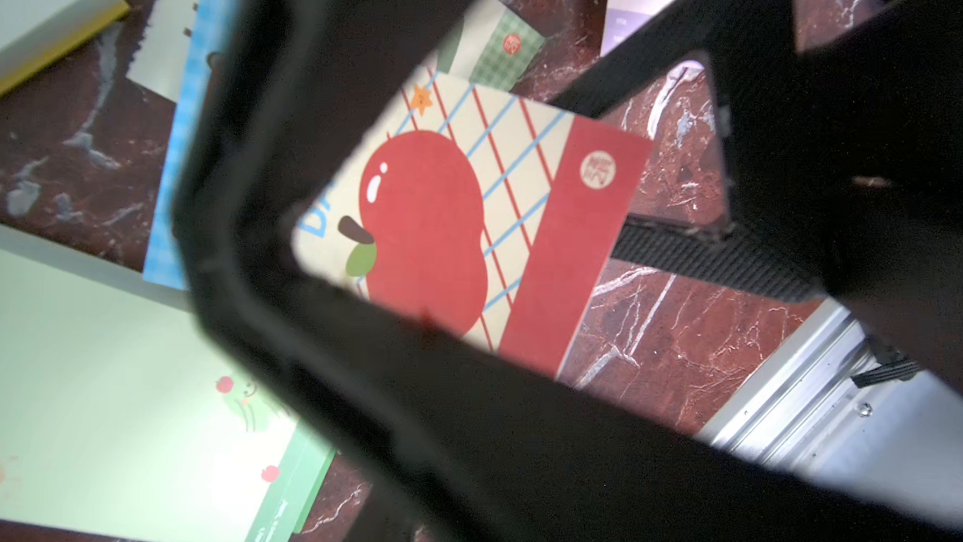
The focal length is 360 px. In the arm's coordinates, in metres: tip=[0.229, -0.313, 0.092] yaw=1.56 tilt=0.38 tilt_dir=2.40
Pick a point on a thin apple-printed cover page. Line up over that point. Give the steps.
Thin apple-printed cover page: pixel (522, 183)
Spot straight below the gripper: (427, 323)
Error right in the picture: about 0.013 m
Error up in the picture: about 0.063 m
Picture right, in the arm's axes = (cos(yaw), sin(yaw)) = (cos(1.56), sin(1.56)) = (0.011, 1.000)
Picture up, in the arm's axes = (-sin(yaw), cos(yaw)) = (-1.000, 0.011)
Move = error right * picture right + error up * picture up = 0.013 * (0.011, 1.000) + 0.063 * (-1.000, 0.011) = (-0.063, 0.014) m
New position = tip + move = (0.229, -0.313) + (-0.063, 0.014) = (0.166, -0.299) m
Length of the move = sqrt((-0.063)^2 + 0.014^2) = 0.065 m
Lined up already (within 0.02 m)? 0.065 >= 0.02, so no
